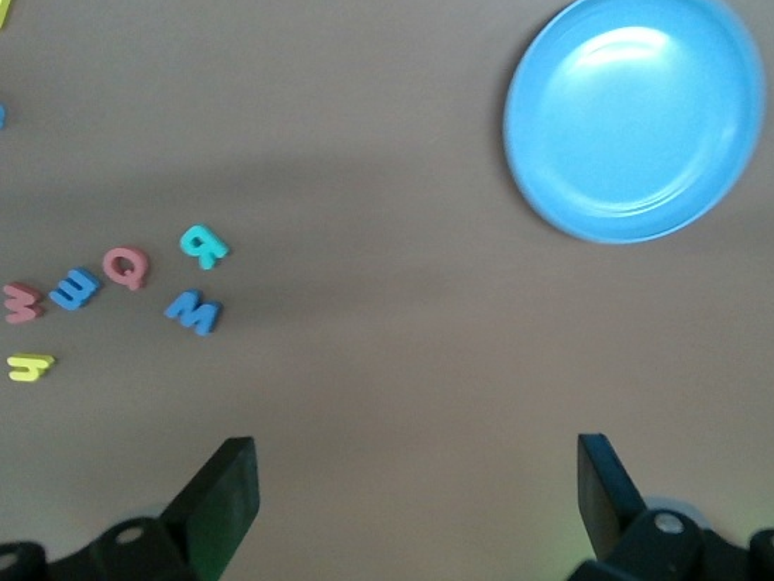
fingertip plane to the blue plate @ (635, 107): 28.5 centimetres
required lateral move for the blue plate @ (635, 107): right
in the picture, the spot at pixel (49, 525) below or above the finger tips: below
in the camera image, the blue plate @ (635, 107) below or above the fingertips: above
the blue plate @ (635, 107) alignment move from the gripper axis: right 15.7 centimetres; up 13.6 centimetres
